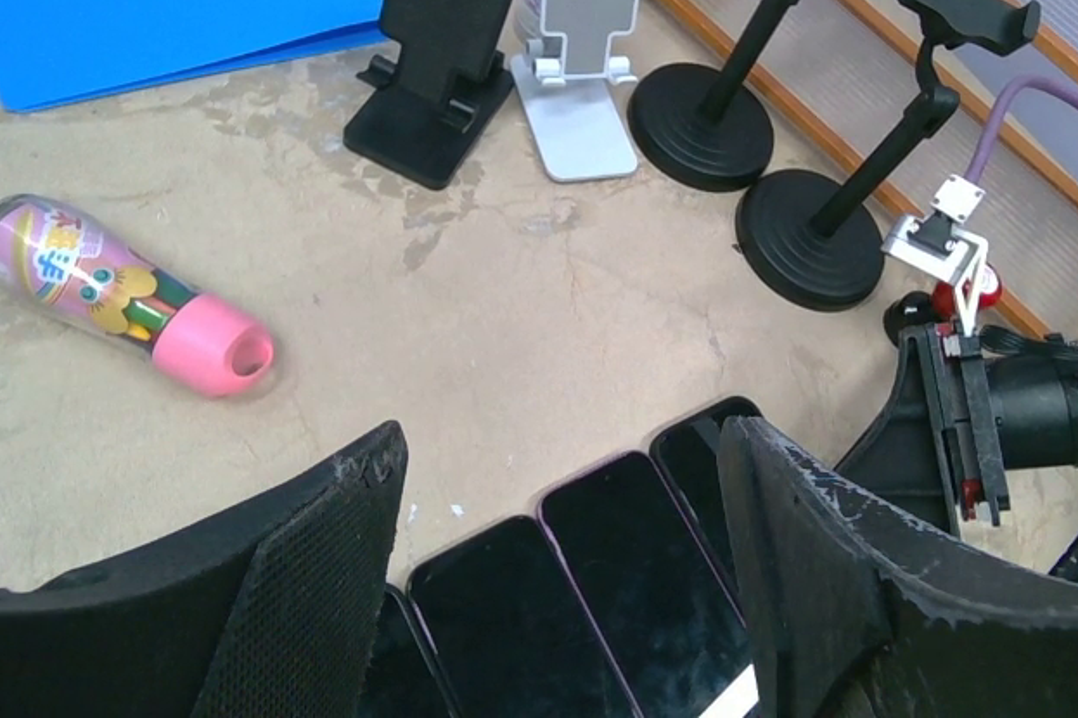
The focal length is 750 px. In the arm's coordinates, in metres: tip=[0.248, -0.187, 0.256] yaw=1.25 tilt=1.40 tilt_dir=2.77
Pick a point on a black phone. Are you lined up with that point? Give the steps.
Black phone: at (404, 679)
Where the gripper would land if lowered straight down: (453, 625)
Error right in the picture ≈ -0.019 m
Error up in the picture ≈ -0.022 m
Picture right, in the arm's axes = (cos(yaw), sin(yaw)) = (cos(1.25), sin(1.25)) = (0.315, 0.949)
Picture up, in the arm's axes = (-sin(yaw), cos(yaw)) = (-0.949, 0.315)
Move = error right × picture right + error up × picture up = -0.019 × (0.315, 0.949) + (-0.022) × (-0.949, 0.315) = (0.015, -0.025) m
Goal = tip + move = (0.248, -0.187) + (0.015, -0.025) = (0.263, -0.212) m
Length of the move = √(0.015² + (-0.025)²) = 0.029 m
Lined up (within 0.02 m)? 0.029 ≥ 0.02, so no
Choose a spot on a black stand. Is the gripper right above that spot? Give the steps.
Black stand: at (414, 130)
Where the gripper would land if lowered straight down: (453, 625)
Error right in the picture ≈ -0.058 m
Error up in the picture ≈ 0.281 m
Picture right, in the arm's axes = (cos(yaw), sin(yaw)) = (cos(1.25), sin(1.25)) = (0.315, 0.949)
Picture up, in the arm's axes = (-sin(yaw), cos(yaw)) = (-0.949, 0.315)
Move = error right × picture right + error up × picture up = -0.058 × (0.315, 0.949) + 0.281 × (-0.949, 0.315) = (-0.285, 0.033) m
Goal = tip + move = (0.248, -0.187) + (-0.285, 0.033) = (-0.037, -0.154) m
Length of the move = √((-0.285)² + 0.033²) = 0.287 m
Lined up (within 0.02 m)? 0.287 ≥ 0.02, so no
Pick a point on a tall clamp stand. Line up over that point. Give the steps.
Tall clamp stand: at (807, 225)
Where the gripper would land if lowered straight down: (453, 625)
Error right in the picture ≈ 0.211 m
Error up in the picture ≈ 0.267 m
Picture right, in the arm's axes = (cos(yaw), sin(yaw)) = (cos(1.25), sin(1.25)) = (0.315, 0.949)
Picture up, in the arm's axes = (-sin(yaw), cos(yaw)) = (-0.949, 0.315)
Move = error right × picture right + error up × picture up = 0.211 × (0.315, 0.949) + 0.267 × (-0.949, 0.315) = (-0.187, 0.284) m
Goal = tip + move = (0.248, -0.187) + (-0.187, 0.284) = (0.061, 0.097) m
Length of the move = √((-0.187)² + 0.284²) = 0.340 m
Lined up before moving (within 0.02 m)? 0.340 ≥ 0.02, so no
